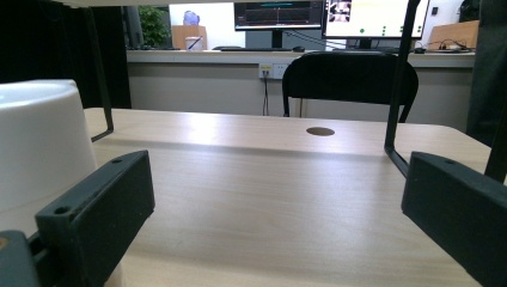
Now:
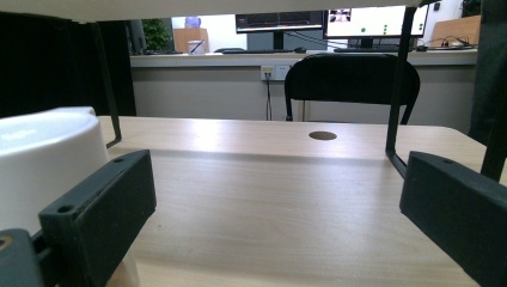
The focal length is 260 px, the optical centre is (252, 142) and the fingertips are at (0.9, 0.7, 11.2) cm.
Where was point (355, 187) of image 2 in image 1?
[354, 182]
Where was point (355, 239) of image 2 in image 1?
[353, 234]
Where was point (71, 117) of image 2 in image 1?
[46, 87]
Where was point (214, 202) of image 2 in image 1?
[207, 194]
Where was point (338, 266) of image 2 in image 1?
[336, 261]
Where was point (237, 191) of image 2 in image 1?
[231, 184]
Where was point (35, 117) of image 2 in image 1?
[7, 86]
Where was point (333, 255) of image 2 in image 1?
[330, 249]
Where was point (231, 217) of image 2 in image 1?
[224, 209]
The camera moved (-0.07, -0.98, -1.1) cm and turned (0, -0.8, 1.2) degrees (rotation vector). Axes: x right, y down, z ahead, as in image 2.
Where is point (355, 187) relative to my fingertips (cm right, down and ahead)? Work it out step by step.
Match in image 1: (354, 182)
Lens distortion: small
Without the rotation = (354, 182) rotated by (0, 0.8, -1.2) degrees = (359, 180)
Shift in y = 180 - 187 = -7 px, too small to triangulate
Depth by eye ~ 30.6 cm
Right of the camera = (x - centre x) * depth / focal length = (355 - 252) * 30.6 / 260 = 12.1 cm
Down from the camera = (y - centre y) * depth / focal length = (187 - 142) * 30.6 / 260 = 5.3 cm
From the fingertips = (right, down, depth) - fingertips = (12.1, 5.3, 30.6) - (0.9, 0.7, 11.2) = (11.2, 4.6, 19.4) cm
If I closed now, would that point be between the fingertips? no
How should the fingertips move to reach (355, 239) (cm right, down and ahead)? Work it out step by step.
Match in image 1: (353, 234)
Lens distortion: small
Without the rotation = (353, 234) rotated by (0, 0.8, -1.2) degrees = (359, 232)
Shift in y = 232 - 239 = -7 px, too small to triangulate
Depth by eye ~ 22.6 cm
Right of the camera = (x - centre x) * depth / focal length = (355 - 252) * 22.6 / 260 = 9.0 cm
Down from the camera = (y - centre y) * depth / focal length = (239 - 142) * 22.6 / 260 = 8.4 cm
From the fingertips = (right, down, depth) - fingertips = (9.0, 8.4, 22.6) - (0.9, 0.7, 11.2) = (8.1, 7.7, 11.4) cm
If I closed now, would that point be between the fingertips? no
